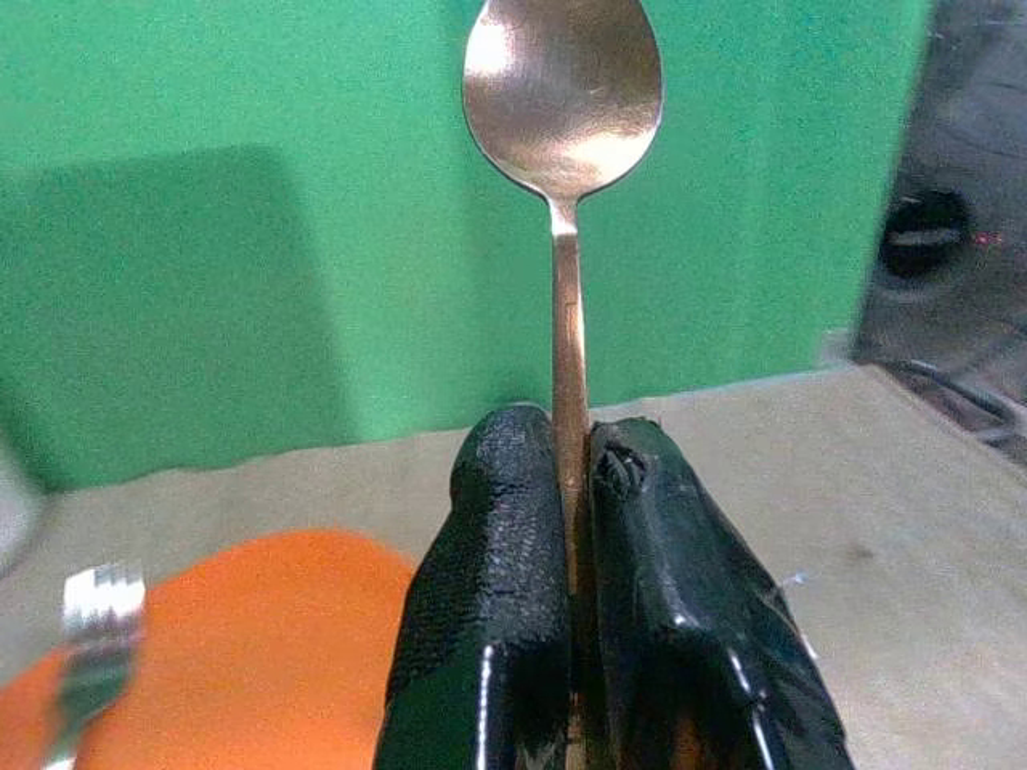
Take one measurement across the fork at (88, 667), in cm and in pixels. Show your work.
Real size ≈ 3.0 cm
Edge pixels: (63, 664), (132, 673)
Size in pixels = √((132 - 63)² + (673 - 664)²) = 70 px
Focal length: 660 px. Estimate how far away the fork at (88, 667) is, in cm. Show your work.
Depth = focal length · real size / size in pixels = 660 · 3.0 / 70 = 28.3 cm
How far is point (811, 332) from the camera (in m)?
0.430
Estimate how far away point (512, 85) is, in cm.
12.2
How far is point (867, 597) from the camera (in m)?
0.286
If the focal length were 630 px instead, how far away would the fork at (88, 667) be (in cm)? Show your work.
Depth = focal length · real size / size in pixels = 630 · 3.0 / 70 = 27.0 cm
